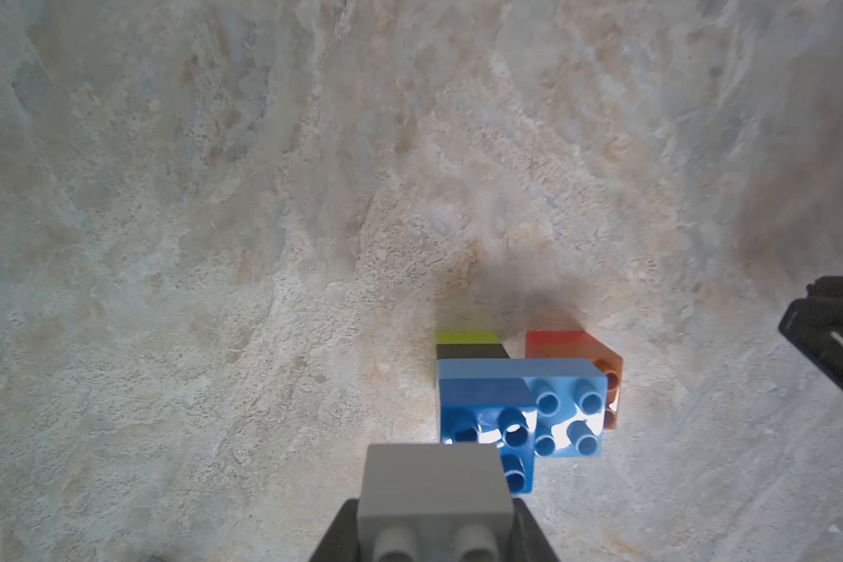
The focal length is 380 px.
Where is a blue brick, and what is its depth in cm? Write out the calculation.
Location: (484, 408)
Edge pixels: (439, 435), (533, 435)
Size in the image = 533 − 439 = 94 px
Real size ≈ 3.5 cm
Depth = focal length × real size / size in the image = 380 × 3.5 / 94 = 14.1 cm
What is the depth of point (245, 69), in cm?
16.4
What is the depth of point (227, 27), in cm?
16.1
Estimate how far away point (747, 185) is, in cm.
18.1
